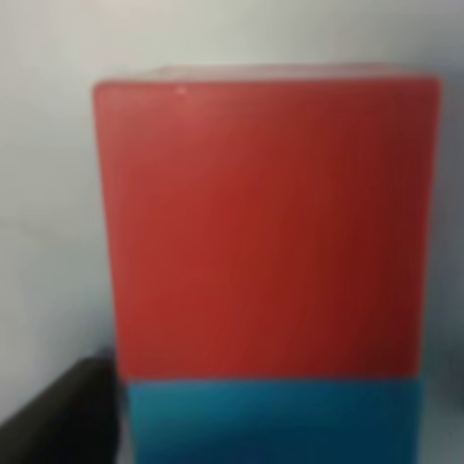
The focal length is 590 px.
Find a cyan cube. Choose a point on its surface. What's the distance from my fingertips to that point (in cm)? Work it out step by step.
Where the fingertips would meet: pixel (280, 379), depth ≈ 12.0 cm
Cyan cube: pixel (271, 420), depth ≈ 9.2 cm
Ahead = object depth - fingertip depth = 9.2 - 12.0 = -2.8 cm
Right of the fingertips ≈ -0.2 cm
Down from the fingertips ≈ 0.0 cm
Distance = √(ahead² + right² + down²) = √((-2.8)² + (-0.2)² + 0.0²) = 2.8 cm
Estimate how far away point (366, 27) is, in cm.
10.1
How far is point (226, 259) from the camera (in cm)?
8.2
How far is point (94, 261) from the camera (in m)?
0.114
